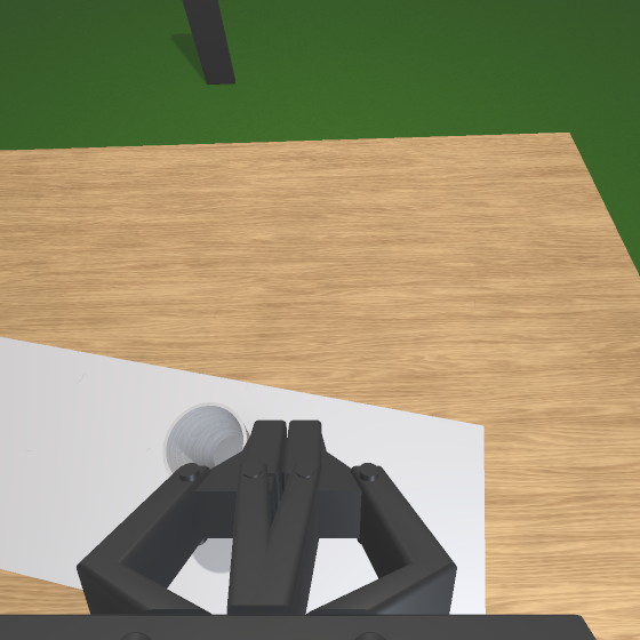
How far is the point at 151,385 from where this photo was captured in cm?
44.5

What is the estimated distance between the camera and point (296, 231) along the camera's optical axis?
54.6 cm

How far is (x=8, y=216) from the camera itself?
56.9 cm

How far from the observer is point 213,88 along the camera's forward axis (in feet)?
6.810

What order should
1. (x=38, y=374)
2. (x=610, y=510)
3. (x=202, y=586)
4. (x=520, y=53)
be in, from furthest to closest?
(x=520, y=53), (x=38, y=374), (x=610, y=510), (x=202, y=586)

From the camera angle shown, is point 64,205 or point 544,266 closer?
point 544,266

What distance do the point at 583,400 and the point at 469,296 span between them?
0.181m

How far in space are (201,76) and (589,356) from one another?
2.484m

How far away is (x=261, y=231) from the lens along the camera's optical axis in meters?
0.547

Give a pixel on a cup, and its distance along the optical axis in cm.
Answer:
(204, 437), 37.2 cm

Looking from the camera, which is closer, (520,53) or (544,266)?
(544,266)

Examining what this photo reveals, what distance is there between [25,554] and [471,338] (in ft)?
1.822

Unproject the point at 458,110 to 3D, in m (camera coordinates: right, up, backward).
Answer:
(0.761, 1.149, -1.955)

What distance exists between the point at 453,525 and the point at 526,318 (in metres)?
0.276

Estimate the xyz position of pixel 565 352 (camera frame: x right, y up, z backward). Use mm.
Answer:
(312, -41, -454)

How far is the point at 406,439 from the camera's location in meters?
0.412

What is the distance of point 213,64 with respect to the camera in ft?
6.535

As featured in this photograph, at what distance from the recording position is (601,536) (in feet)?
1.206
